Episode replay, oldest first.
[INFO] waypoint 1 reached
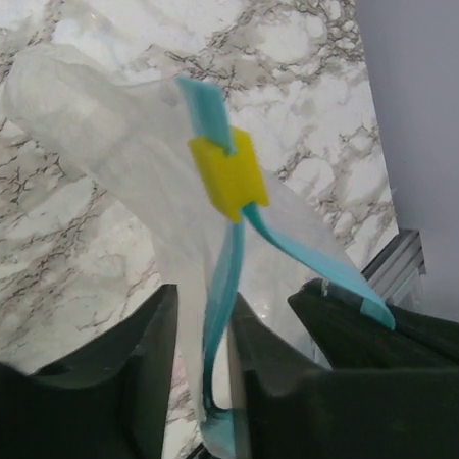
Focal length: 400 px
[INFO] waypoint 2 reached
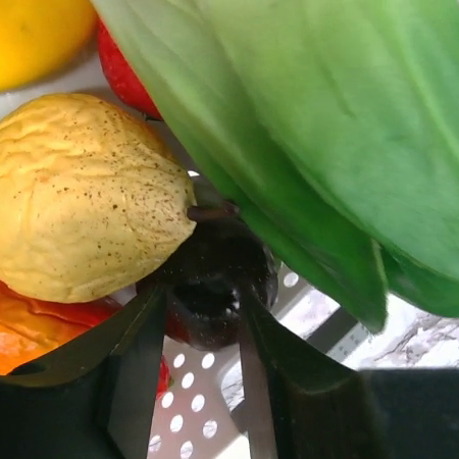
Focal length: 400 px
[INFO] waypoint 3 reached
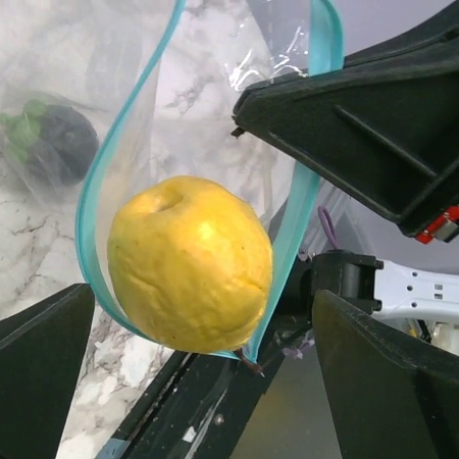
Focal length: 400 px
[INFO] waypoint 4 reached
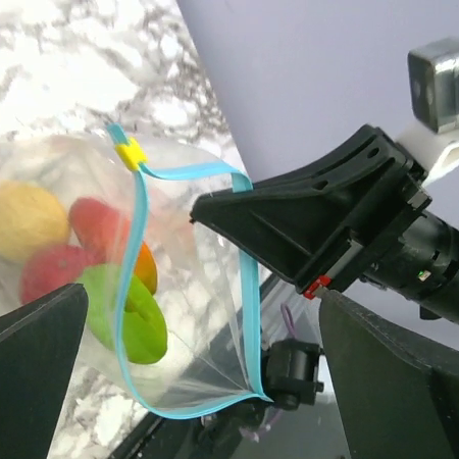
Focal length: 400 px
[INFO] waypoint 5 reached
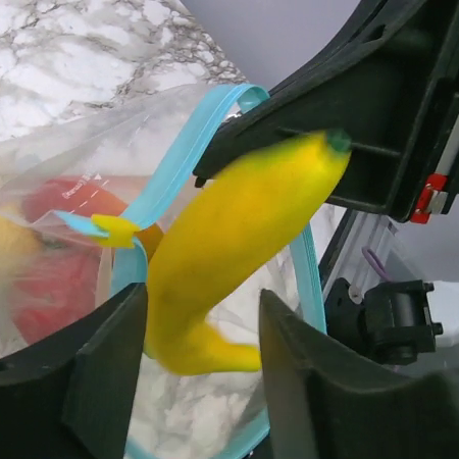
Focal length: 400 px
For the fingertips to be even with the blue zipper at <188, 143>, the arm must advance 0.046 meters.
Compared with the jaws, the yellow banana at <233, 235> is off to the right.
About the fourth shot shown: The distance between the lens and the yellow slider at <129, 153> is 0.193 meters.
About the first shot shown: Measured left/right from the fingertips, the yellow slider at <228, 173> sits 0.010 meters to the right.
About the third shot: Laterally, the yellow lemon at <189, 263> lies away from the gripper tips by 0.003 meters to the left.
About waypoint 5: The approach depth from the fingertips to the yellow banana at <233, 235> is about 0.017 meters.
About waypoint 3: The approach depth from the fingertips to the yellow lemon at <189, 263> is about 0.008 meters.
